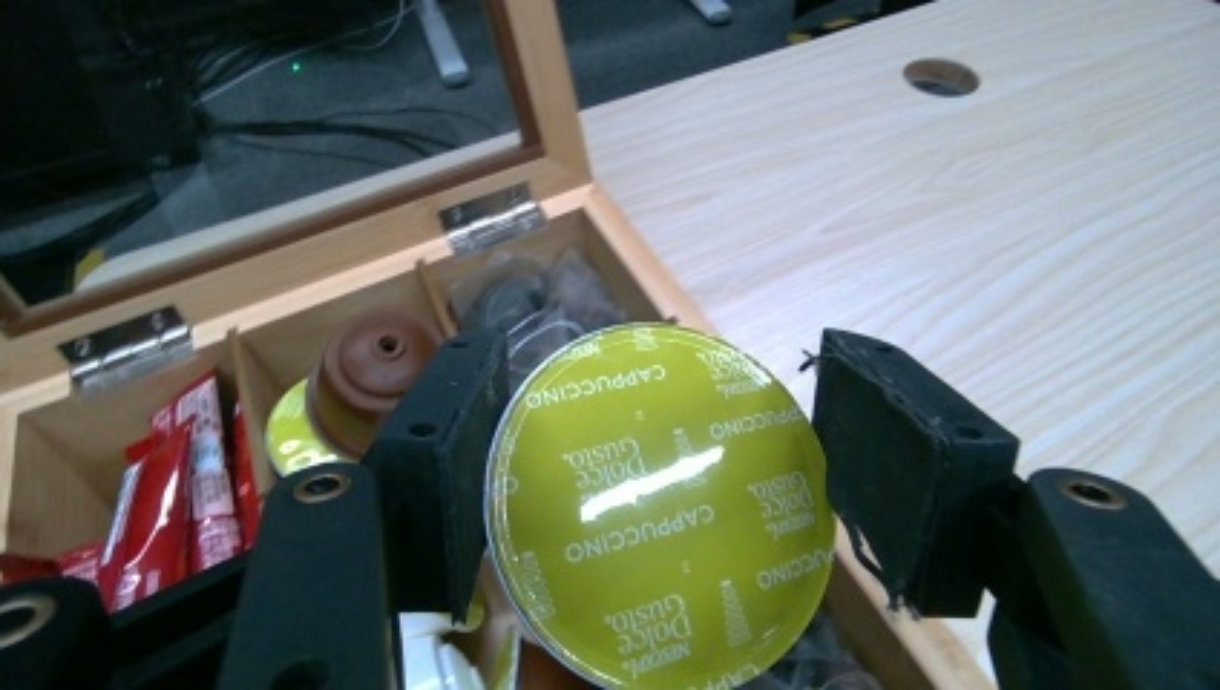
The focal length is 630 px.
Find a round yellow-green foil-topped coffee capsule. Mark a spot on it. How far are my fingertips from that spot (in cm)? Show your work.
Where the fingertips would meet: at (663, 386), depth ≈ 11.4 cm
Round yellow-green foil-topped coffee capsule: at (663, 524), depth ≈ 7.7 cm
Forward = object depth − fingertip depth = 7.7 − 11.4 = -3.7 cm
Right of the fingertips ≈ -0.3 cm
Down from the fingertips ≈ 1.5 cm
Total distance = √(forward² + right² + down²) = √((-3.7)² + (-0.3)² + 1.5²) = 4.0 cm
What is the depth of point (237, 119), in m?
1.624
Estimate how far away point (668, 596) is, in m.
0.074
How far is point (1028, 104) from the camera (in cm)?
41.4
